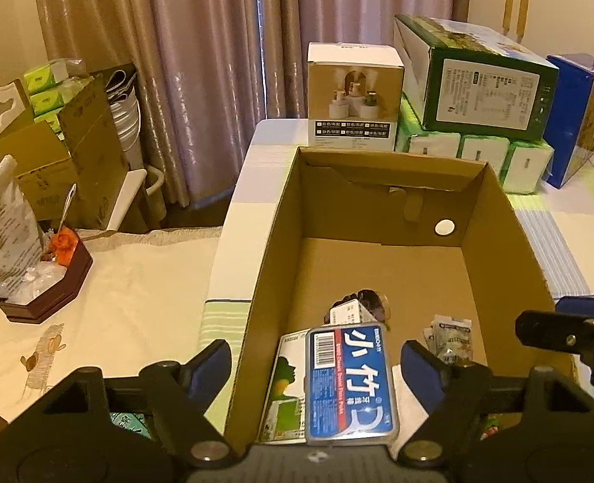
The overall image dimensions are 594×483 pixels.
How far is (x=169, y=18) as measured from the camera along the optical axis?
120.9cm

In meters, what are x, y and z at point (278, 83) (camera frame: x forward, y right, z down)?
(1.417, -0.083, -0.655)

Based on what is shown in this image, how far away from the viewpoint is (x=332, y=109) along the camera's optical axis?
49.8 cm

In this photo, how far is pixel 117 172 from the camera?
1184 mm

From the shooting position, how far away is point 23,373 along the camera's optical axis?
2.003 feet

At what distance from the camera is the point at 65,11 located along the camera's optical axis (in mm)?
1164

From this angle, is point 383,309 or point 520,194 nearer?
point 383,309

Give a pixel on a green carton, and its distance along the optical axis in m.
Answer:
(479, 80), 0.414 m

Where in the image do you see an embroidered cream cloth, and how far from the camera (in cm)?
(98, 309), 73.7 cm

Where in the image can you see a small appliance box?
(354,94)

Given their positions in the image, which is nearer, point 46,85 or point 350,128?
point 350,128

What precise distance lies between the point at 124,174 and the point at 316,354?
125.2cm

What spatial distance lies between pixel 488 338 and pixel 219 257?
0.328 metres

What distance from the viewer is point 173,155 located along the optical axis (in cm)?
159.5

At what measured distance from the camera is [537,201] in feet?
1.681

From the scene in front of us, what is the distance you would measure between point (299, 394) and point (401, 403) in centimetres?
8.1

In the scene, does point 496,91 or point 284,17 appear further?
point 284,17

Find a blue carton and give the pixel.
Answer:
[581, 114]

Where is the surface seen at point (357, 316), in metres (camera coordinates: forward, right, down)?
(0.282, 0.047, 0.059)

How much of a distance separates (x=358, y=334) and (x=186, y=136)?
5.082 ft

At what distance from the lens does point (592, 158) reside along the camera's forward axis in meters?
0.623
